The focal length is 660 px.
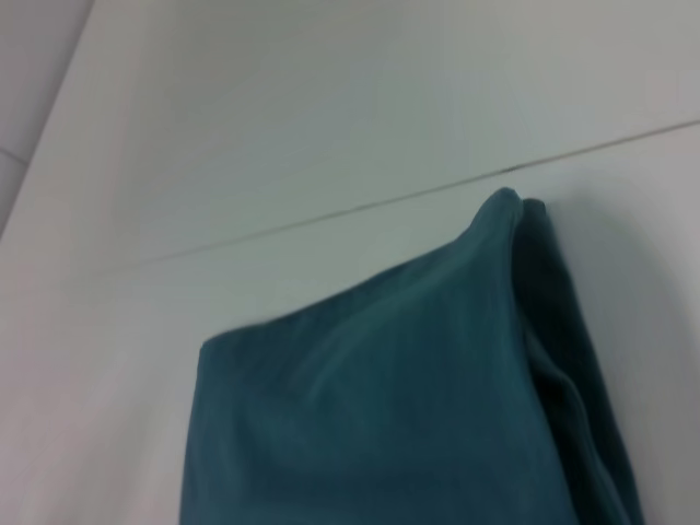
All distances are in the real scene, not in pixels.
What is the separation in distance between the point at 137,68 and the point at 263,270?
0.432m

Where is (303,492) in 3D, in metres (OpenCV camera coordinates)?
(-0.029, 0.127, 0.370)

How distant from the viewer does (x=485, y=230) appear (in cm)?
36.6

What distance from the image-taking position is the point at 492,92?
42.4cm

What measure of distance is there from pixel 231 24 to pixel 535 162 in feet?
1.425

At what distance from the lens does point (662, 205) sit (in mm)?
323

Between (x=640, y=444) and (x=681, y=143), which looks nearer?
(x=640, y=444)

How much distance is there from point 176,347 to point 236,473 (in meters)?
0.135

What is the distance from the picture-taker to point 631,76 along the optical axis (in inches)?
14.39

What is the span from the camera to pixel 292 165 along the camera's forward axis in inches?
20.52

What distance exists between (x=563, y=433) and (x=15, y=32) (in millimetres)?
891

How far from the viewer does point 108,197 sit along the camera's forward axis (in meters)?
0.693

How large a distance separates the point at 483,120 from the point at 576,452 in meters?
0.215

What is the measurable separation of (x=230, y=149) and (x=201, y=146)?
0.153ft

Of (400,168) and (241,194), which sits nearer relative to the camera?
(400,168)

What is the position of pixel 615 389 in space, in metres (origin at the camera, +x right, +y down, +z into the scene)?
(0.116, 0.056, 0.299)

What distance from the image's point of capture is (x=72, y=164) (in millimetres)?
785

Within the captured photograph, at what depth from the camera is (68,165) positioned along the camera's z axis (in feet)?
2.592

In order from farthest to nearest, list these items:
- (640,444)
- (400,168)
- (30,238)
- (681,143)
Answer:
(30,238) → (400,168) → (681,143) → (640,444)

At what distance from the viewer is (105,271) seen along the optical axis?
62.9 centimetres

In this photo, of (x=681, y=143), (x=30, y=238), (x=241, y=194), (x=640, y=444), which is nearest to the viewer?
(x=640, y=444)

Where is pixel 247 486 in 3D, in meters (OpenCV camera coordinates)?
(-0.065, 0.132, 0.399)

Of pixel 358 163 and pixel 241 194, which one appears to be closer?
pixel 358 163
